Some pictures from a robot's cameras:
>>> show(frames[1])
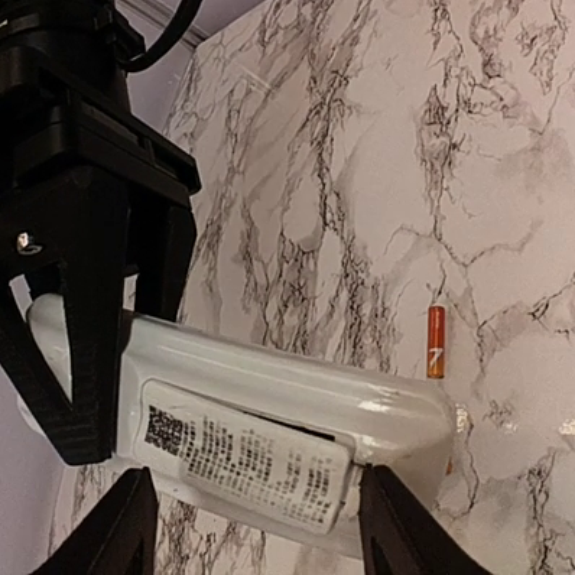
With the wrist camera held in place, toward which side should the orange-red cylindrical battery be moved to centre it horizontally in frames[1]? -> left
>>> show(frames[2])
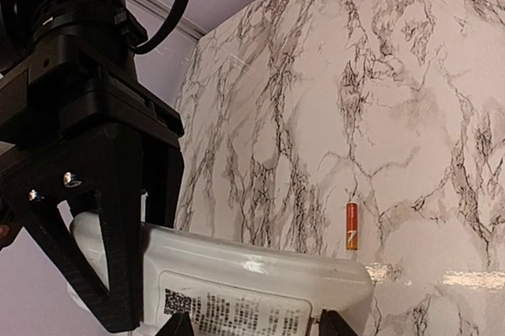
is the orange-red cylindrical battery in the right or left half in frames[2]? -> right
